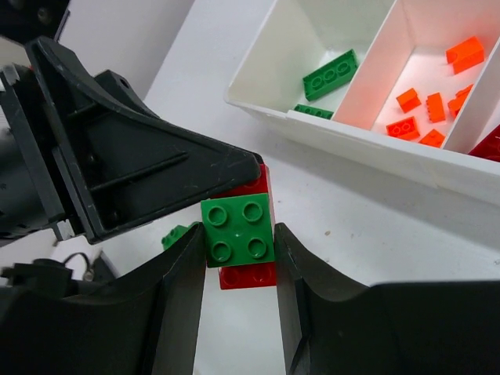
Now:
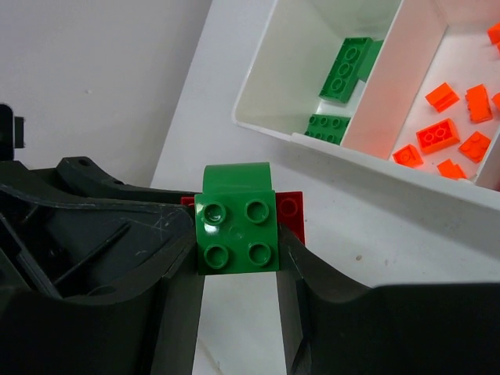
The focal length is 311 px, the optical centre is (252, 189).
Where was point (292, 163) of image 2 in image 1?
[269, 150]
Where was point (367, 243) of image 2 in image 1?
[336, 220]
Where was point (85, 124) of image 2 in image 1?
hidden
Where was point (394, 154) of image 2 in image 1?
hidden
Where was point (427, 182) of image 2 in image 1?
[407, 147]
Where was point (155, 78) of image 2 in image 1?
[128, 62]
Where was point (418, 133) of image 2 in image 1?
[387, 126]
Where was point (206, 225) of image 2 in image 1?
moved
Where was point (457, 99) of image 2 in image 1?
[419, 103]
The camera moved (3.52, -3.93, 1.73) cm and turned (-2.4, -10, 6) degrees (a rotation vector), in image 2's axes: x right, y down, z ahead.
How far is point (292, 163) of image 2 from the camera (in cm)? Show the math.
In image 1: (269, 150)
Lens distortion: small
Without the rotation = (269, 150) rotated by (2.4, 10, -6) degrees = (320, 131)
Parallax in y = 131 - 163 = -32 px
Pixels from centre = 131 - 189 = -58 px
Depth = (focal length × move down - pixels from centre × move ahead) / parallax = (311 × (-3.93) - (-58) × 1.73) / (-32) = (-1222.23 - (-100.34)) / (-32) = -1121.89 / (-32) = 35.1 cm
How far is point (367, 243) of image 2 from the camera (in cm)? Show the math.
In image 1: (336, 220)
Lens distortion: small
Without the rotation = (336, 220) rotated by (2.4, 10, -6) degrees = (400, 196)
Parallax in y = 196 - 243 = -47 px
Pixels from centre = 196 - 189 = 7 px
Depth = (focal length × move down - pixels from centre × move ahead) / parallax = (311 × (-3.93) - 7 × 1.73) / (-47) = (-1222.23 - 12.11) / (-47) = -1234.34 / (-47) = 26.3 cm
